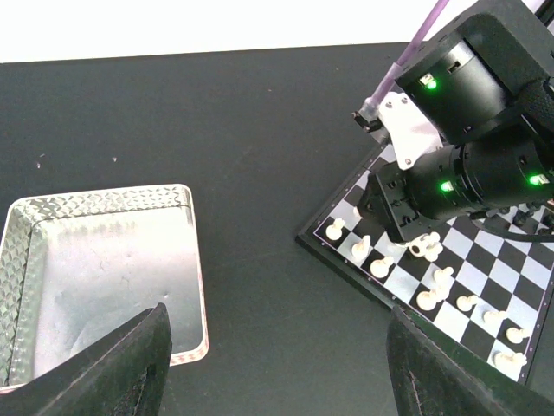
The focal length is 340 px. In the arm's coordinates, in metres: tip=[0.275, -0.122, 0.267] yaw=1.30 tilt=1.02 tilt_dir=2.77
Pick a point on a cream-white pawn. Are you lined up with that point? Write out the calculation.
Cream-white pawn: at (333, 231)
Spot straight below the gripper: (238, 394)
Error right in the picture: about 0.095 m
Error up in the picture: about 0.165 m
Picture right, in the arm's axes = (cos(yaw), sin(yaw)) = (cos(1.30), sin(1.30)) = (0.267, 0.964)
Picture up, in the arm's axes = (-sin(yaw), cos(yaw)) = (-0.964, 0.267)
Move = error right * picture right + error up * picture up = 0.095 * (0.267, 0.964) + 0.165 * (-0.964, 0.267) = (-0.134, 0.136) m
Goal = tip + move = (0.275, -0.122) + (-0.134, 0.136) = (0.141, 0.014) m
Distance to move = sqrt((-0.134)^2 + 0.136^2) = 0.191 m
Lined up (within 0.02 m)? 0.191 >= 0.02, so no
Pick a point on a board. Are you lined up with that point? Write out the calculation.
Board: at (506, 272)
Spot straight below the gripper: (238, 394)
Error right in the picture: about 0.308 m
Error up in the picture: about 0.130 m
Picture right, in the arm's axes = (cos(yaw), sin(yaw)) = (cos(1.30), sin(1.30)) = (0.267, 0.964)
Picture up, in the arm's axes = (-sin(yaw), cos(yaw)) = (-0.964, 0.267)
Move = error right * picture right + error up * picture up = 0.308 * (0.267, 0.964) + 0.130 * (-0.964, 0.267) = (-0.043, 0.332) m
Goal = tip + move = (0.275, -0.122) + (-0.043, 0.332) = (0.232, 0.210) m
Distance to move = sqrt((-0.043)^2 + 0.332^2) = 0.335 m
Lined up (within 0.02 m)? 0.335 >= 0.02, so no
